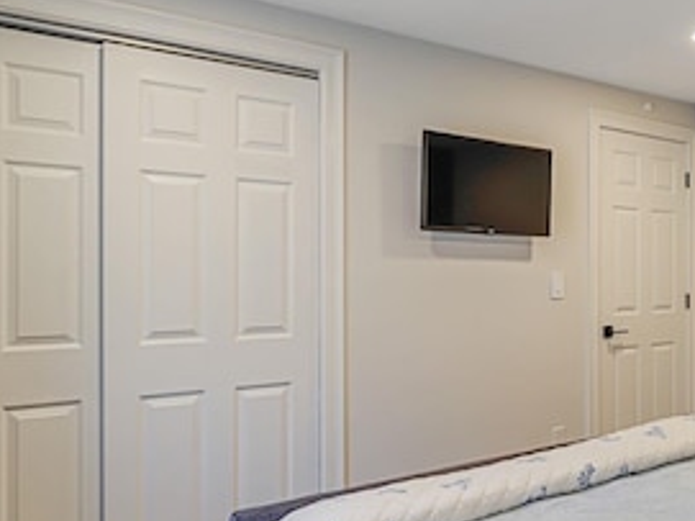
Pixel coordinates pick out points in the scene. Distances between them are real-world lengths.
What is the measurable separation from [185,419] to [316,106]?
133 centimetres

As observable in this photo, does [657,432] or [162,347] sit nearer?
[657,432]

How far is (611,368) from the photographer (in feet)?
11.7

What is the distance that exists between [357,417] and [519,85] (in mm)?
1795

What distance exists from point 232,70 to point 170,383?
1.20 metres

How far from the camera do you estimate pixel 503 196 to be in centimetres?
318

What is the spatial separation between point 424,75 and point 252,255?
3.69ft

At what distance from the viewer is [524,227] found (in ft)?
10.6

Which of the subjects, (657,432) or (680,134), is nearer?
(657,432)

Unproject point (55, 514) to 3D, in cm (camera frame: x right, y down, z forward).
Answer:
(-93, 86, 255)

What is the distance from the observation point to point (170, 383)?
2684 millimetres

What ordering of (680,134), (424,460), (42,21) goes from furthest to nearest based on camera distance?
(680,134)
(424,460)
(42,21)

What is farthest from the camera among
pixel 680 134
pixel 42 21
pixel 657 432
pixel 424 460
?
pixel 680 134

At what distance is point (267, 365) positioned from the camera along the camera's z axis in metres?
2.82

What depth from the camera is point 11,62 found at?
8.32ft

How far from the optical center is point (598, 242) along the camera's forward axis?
3.52 meters

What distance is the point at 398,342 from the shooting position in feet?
9.92

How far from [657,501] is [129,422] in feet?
6.01

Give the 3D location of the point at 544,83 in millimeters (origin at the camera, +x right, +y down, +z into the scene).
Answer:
(1042, -920, 3401)

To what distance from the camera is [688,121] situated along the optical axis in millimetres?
3826

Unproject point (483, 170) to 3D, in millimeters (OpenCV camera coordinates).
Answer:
(659, -420, 3127)

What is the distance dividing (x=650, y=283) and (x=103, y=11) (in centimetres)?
295
